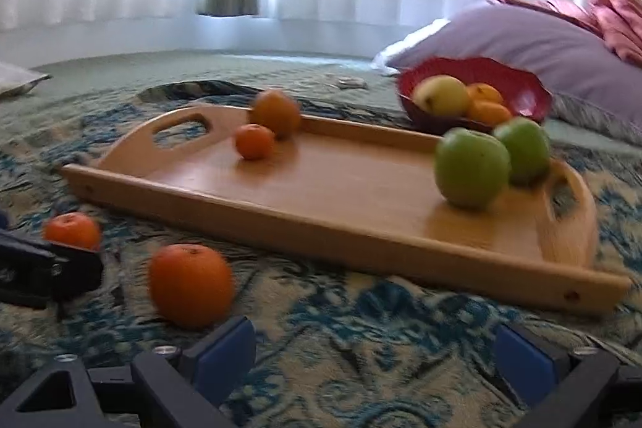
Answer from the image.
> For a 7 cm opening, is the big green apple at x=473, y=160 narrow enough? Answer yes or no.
yes
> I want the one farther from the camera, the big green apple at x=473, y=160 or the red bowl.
Farther: the red bowl
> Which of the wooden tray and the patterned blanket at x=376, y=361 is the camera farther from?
The wooden tray.
